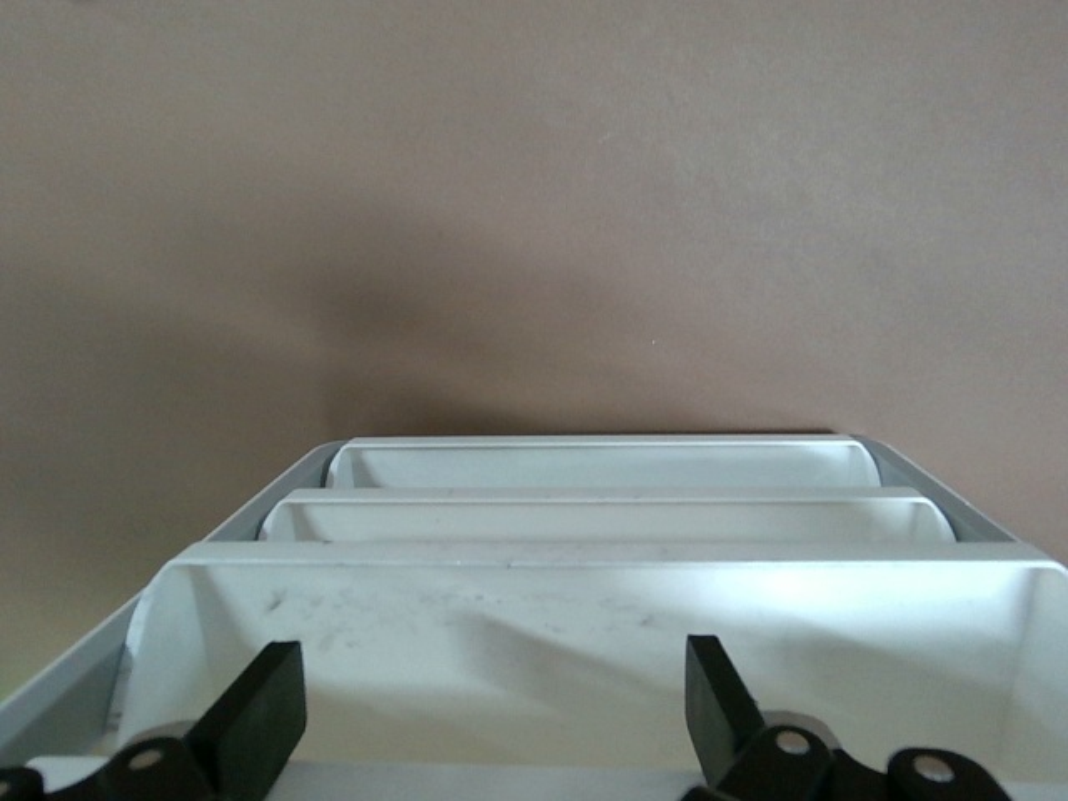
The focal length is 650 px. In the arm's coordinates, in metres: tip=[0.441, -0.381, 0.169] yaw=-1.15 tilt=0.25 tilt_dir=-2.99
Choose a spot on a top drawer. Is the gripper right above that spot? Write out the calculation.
Top drawer: at (584, 626)
Where the gripper would land: (498, 652)
Error right in the picture ~ 0.022 m
Error up in the picture ~ -0.009 m (measured in the arm's xy plane; from this camera angle, the point appears above the landing spot)
Picture right, in the arm's axes = (cos(yaw), sin(yaw)) = (cos(-1.15), sin(-1.15)) = (0.408, -0.913)
Picture up, in the arm's axes = (-sin(yaw), cos(yaw)) = (0.913, 0.408)
Move = error right * picture right + error up * picture up = 0.022 * (0.408, -0.913) + (-0.009) * (0.913, 0.408) = (0.001, -0.024) m
Target = tip + move = (0.441, -0.381) + (0.001, -0.024) = (0.442, -0.405) m
Distance to move = sqrt(0.001**2 + (-0.024)**2) = 0.024 m
Lined up (within 0.02 m)? 0.024 >= 0.02, so no
